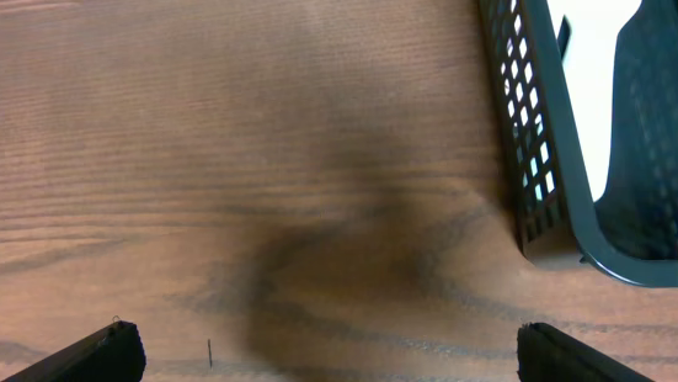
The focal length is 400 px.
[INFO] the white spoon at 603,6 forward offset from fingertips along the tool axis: 7.4 in
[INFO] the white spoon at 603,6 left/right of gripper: right
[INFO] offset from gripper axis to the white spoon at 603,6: 6.4 in right and 2.9 in up
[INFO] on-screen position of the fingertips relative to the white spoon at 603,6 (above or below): below
